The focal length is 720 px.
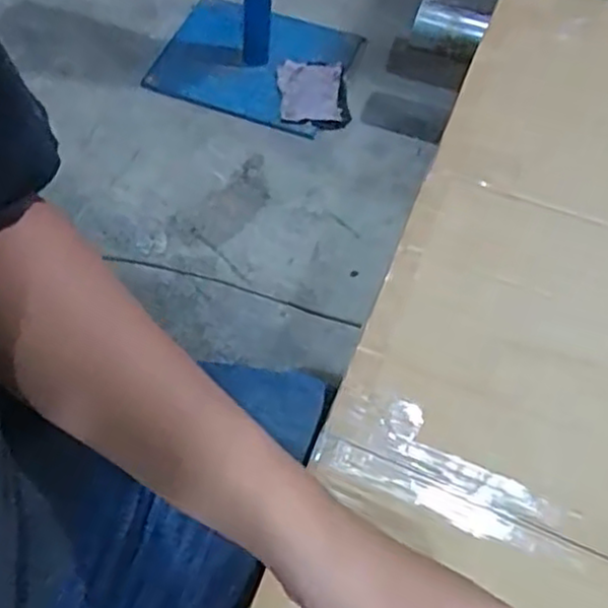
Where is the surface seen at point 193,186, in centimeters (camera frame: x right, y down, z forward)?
(-24.6, -26.2, 155.1)

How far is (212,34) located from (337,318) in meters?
0.85

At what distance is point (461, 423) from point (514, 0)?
0.51 meters

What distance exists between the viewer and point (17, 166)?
0.36 metres

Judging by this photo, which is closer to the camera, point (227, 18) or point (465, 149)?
point (465, 149)

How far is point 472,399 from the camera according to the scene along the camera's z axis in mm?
551

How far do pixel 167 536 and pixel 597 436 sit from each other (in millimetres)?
308

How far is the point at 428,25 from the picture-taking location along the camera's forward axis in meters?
1.48

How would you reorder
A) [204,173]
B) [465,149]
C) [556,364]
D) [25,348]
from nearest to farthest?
[25,348], [556,364], [465,149], [204,173]

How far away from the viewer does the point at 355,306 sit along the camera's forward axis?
4.566ft

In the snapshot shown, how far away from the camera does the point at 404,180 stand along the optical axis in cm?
158.2

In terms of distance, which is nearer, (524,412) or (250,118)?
(524,412)

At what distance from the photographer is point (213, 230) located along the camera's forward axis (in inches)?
58.69

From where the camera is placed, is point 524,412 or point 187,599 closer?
point 187,599

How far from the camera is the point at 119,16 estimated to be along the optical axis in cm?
188.4

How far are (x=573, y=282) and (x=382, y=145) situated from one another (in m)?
1.11

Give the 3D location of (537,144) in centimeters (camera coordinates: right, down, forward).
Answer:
(20.8, -14.5, 66.3)

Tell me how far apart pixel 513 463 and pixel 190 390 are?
10.48 inches

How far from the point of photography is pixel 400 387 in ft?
1.79

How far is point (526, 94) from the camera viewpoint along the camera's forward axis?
702mm

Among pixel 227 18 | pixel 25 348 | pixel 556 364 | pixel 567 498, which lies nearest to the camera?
pixel 25 348

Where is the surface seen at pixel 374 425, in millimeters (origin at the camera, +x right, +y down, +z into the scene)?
(48, 85, 526)

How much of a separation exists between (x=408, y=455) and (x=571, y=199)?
27.5cm
